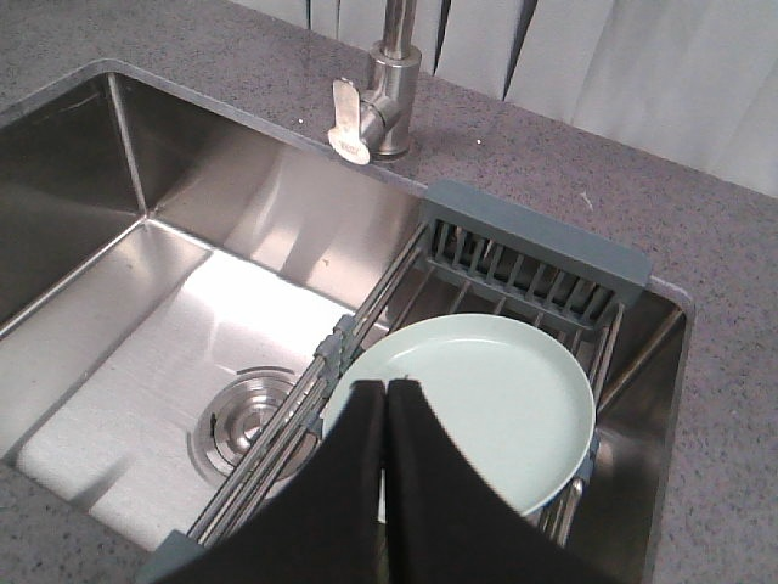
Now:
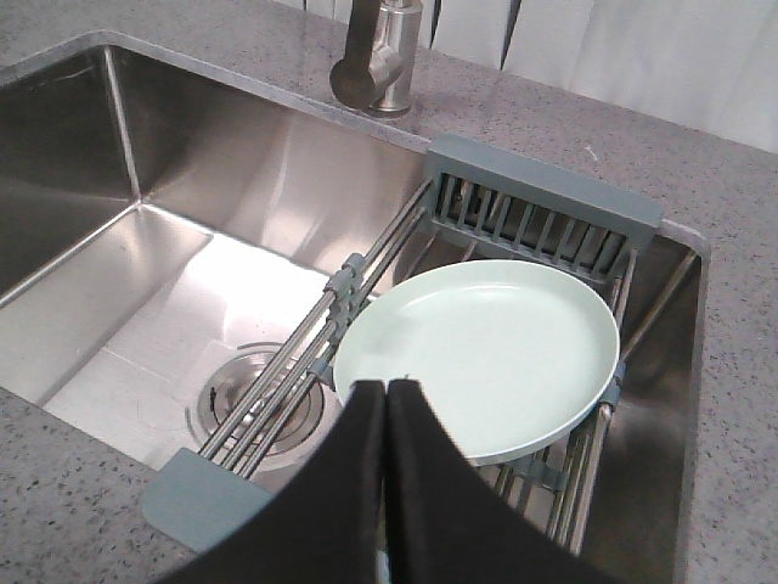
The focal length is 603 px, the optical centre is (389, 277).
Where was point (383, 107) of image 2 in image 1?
[382, 150]
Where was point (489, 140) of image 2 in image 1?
[484, 185]
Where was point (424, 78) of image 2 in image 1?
[425, 111]
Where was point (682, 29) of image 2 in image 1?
[684, 74]
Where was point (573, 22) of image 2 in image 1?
[575, 60]
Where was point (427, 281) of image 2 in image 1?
[418, 332]
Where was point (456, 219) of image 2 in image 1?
[451, 259]
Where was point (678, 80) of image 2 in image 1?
[679, 122]
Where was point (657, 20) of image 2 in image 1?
[659, 62]
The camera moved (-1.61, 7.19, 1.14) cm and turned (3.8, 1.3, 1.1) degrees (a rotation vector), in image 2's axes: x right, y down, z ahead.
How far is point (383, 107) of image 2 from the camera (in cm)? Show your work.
Match in image 1: (382, 150)
Lens distortion: small
With the camera's turn undone = (382, 150) rotated by (-3.8, -1.3, -1.1) degrees = (366, 191)
Shift in y = 191 - 107 = 84 px
Pixels from centre = 191 - 277 = -86 px
Depth = (focal length * move down - pixels from centre * move ahead) / shift = (603 * 7.19 - (-86) * 1.14) / 84 = (4335.57 - (-98.04)) / 84 = 4433.61 / 84 = 52.8 cm
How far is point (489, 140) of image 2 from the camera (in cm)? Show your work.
Match in image 1: (484, 185)
Lens distortion: small
With the camera's turn undone = (484, 185) rotated by (-3.8, -1.3, -1.1) degrees = (468, 224)
Shift in y = 224 - 140 = 84 px
Pixels from centre = 224 - 277 = -53 px
Depth = (focal length * move down - pixels from centre * move ahead) / shift = (603 * 7.19 - (-53) * 1.14) / 84 = (4335.57 - (-60.42)) / 84 = 4395.99 / 84 = 52.3 cm
